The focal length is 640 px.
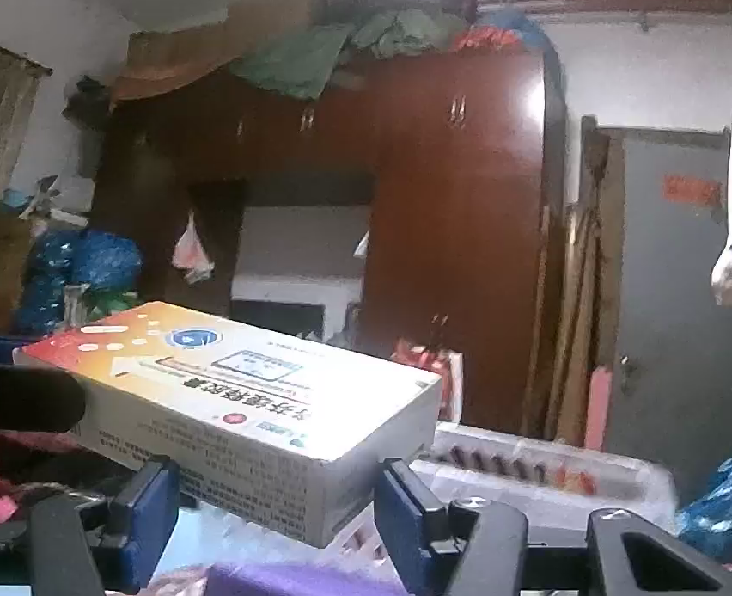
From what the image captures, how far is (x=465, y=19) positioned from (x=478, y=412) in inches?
72.72

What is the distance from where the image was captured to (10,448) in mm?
1159

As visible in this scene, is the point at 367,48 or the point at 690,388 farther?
the point at 367,48

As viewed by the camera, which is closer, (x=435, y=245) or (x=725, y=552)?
(x=725, y=552)

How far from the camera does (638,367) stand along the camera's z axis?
2.444 m

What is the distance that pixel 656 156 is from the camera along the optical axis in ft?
8.283

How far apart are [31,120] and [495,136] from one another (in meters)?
2.812

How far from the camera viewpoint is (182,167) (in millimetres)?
3288

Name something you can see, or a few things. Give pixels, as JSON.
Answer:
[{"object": "white slotted basket", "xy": [541, 466]}]

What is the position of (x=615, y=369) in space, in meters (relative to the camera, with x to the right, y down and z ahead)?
(1.031, 0.281, 2.484)

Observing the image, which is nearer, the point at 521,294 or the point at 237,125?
the point at 521,294

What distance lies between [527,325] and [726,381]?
892mm

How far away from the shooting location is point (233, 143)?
3158 mm

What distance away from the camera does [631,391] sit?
8.005ft

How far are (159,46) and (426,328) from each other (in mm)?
2401

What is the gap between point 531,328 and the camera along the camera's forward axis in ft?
7.868

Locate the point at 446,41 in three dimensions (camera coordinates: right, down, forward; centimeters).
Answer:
(38.6, -115.3, 273.0)

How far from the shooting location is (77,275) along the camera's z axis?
300.7 centimetres
